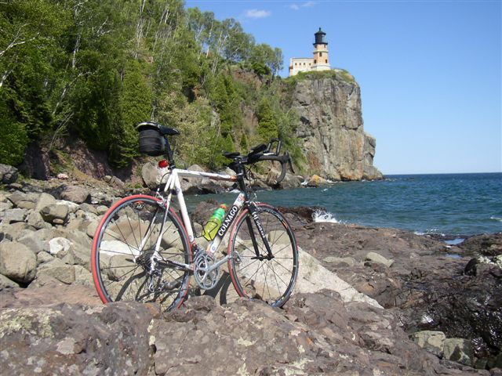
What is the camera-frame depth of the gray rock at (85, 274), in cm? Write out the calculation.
Edges: (74, 265), (93, 287)
Real size parallel to the image plane ≈ 33.2 cm
Size in pixels = √((93 - 74)² + (287 - 265)²) = 29 px
Focal length ≈ 440 px
Distance from the camera = focal length · real size / size in pixels = 440 · 33.2 / 29 = 503.7 cm
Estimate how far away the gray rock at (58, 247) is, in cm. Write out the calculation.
Edges: (48, 243), (71, 243)
Real size parallel to the image plane ≈ 34.1 cm
Size in pixels = 71 - 48 = 23 px
Distance from the camera = focal length · real size / size in pixels = 440 · 34.1 / 23 = 652.3 cm
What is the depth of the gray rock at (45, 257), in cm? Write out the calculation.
Edges: (36, 257), (54, 257)
Real size parallel to the image plane ≈ 22.4 cm
Size in pixels = 54 - 36 = 18 px
Distance from the camera = focal length · real size / size in pixels = 440 · 22.4 / 18 = 547.6 cm
